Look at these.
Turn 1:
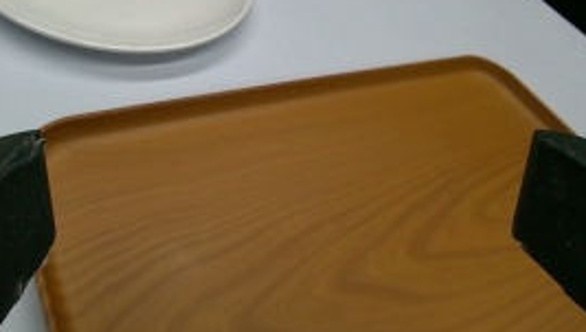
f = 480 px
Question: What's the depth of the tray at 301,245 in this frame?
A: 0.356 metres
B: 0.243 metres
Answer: B

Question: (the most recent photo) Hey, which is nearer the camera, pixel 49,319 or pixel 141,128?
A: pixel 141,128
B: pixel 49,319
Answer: B

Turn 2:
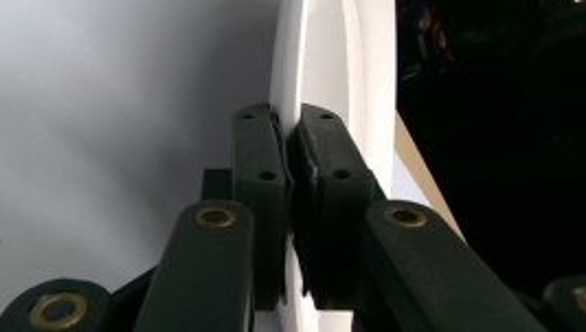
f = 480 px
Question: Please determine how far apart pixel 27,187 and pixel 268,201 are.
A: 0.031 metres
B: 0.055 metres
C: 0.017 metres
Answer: B

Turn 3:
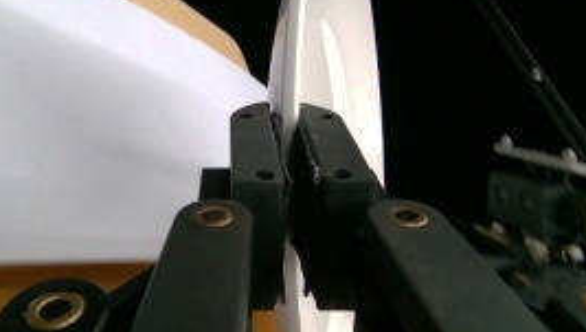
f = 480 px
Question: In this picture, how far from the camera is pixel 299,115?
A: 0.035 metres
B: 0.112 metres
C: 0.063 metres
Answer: B

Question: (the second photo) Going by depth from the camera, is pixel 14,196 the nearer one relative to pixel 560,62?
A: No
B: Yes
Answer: B

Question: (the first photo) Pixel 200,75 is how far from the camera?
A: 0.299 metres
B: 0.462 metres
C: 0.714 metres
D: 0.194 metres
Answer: A

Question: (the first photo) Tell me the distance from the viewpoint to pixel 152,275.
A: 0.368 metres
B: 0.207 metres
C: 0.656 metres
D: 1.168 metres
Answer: B

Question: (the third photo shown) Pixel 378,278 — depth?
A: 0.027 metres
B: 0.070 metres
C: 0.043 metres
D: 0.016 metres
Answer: B

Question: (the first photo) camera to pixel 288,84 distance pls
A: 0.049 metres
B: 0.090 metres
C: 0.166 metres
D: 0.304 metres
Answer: D

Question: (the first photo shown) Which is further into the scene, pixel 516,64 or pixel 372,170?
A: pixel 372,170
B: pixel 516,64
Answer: B

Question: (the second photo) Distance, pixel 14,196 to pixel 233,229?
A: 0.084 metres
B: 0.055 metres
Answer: B

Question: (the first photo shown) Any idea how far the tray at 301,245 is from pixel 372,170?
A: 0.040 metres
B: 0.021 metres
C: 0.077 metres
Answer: C

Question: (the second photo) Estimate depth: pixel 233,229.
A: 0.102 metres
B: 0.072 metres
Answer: B

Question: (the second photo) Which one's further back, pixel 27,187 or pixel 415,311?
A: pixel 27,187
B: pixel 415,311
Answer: A

